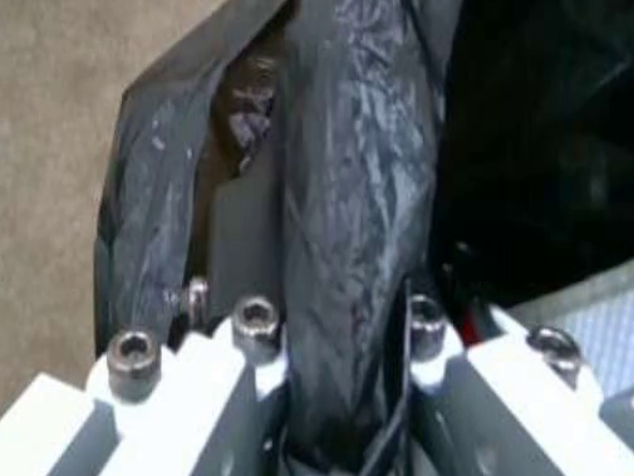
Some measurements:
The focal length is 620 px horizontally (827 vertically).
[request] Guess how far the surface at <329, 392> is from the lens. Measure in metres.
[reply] Around 0.094 m.
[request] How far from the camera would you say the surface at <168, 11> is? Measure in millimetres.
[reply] Somewhere near 973 mm.
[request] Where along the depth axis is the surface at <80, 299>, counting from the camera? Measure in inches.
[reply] It's 27.2 in away.
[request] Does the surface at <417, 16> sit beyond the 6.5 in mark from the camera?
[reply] no
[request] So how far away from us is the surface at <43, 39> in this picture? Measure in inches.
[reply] I'd estimate 33.0 in.
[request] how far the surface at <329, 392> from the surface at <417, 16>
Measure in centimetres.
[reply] approx 5.0 cm
